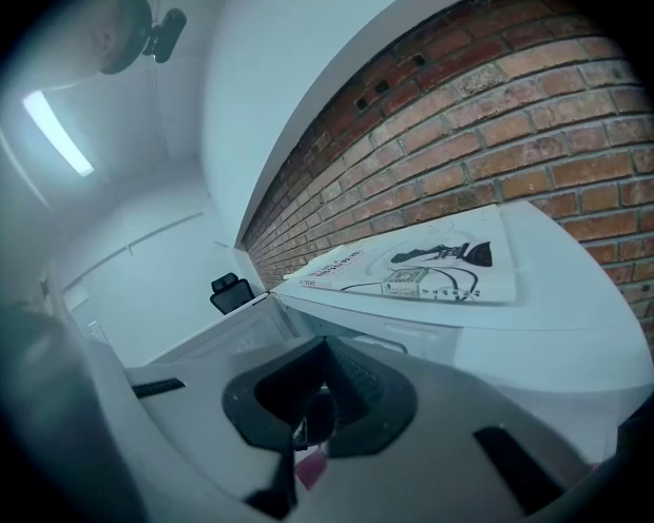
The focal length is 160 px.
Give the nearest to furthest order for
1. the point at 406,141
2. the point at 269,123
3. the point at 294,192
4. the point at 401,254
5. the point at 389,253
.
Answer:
the point at 401,254
the point at 389,253
the point at 406,141
the point at 269,123
the point at 294,192

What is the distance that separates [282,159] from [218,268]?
84.12 inches

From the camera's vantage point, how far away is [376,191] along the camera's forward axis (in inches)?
17.36

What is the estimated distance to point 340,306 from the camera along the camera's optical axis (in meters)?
0.146

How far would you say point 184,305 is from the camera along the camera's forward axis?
5.836 feet

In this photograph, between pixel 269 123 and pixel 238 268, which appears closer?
pixel 269 123

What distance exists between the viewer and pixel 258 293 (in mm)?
2313

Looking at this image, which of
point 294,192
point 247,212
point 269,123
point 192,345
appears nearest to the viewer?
point 192,345

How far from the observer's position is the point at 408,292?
0.097 meters

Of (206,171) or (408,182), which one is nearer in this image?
(408,182)

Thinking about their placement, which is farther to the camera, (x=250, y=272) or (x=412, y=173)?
(x=250, y=272)

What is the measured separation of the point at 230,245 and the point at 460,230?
2597 mm

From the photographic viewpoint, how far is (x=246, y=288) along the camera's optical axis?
1949mm

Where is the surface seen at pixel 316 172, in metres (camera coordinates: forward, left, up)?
(0.574, 0.040, 0.349)

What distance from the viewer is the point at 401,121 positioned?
29.2 centimetres

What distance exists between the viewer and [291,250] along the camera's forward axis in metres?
1.044

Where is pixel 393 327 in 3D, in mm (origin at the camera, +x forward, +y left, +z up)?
(107, -49, -48)

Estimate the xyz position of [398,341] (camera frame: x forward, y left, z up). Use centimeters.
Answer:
(11.0, -5.5, -6.2)

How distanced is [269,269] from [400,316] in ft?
5.620

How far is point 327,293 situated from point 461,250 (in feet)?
0.438

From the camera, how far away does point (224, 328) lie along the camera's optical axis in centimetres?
28.5

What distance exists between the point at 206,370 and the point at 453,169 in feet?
2.296

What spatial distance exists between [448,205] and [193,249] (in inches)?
107.85
